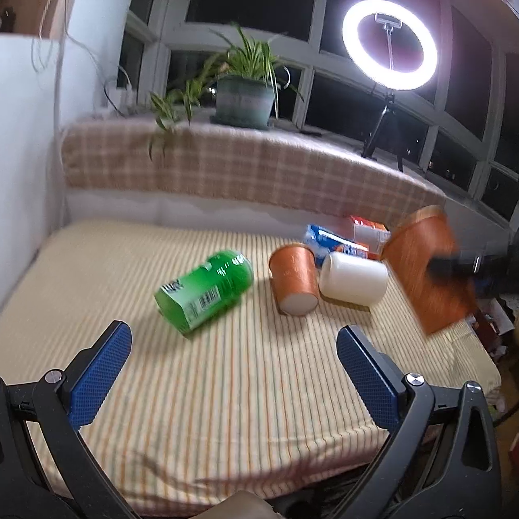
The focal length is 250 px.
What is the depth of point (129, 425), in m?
0.174
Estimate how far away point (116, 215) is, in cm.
48.5
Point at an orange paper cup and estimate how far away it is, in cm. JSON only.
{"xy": [291, 264], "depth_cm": 32.7}
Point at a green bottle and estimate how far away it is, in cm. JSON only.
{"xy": [202, 293], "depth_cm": 26.6}
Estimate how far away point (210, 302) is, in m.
0.273
